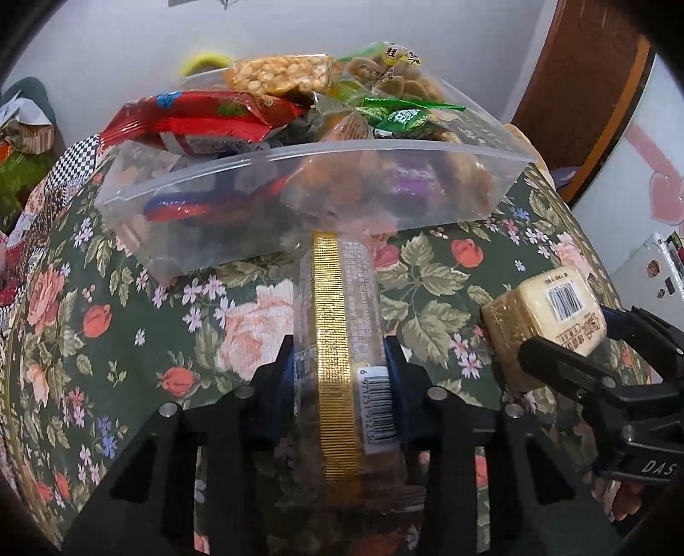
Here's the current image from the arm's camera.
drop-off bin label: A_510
Report the depth value at the surface at x=361, y=220. In inches, please. -> 5.8
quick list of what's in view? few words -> clear bin, wrapped snacks, floral tablecloth, black gripper
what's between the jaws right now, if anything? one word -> package
Depth of the peanut bar near x=278, y=79 from the viewer in inches? -> 5.4
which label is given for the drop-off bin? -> The drop-off bin label is A_510.
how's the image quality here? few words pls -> fairly clear, dark rounded corners
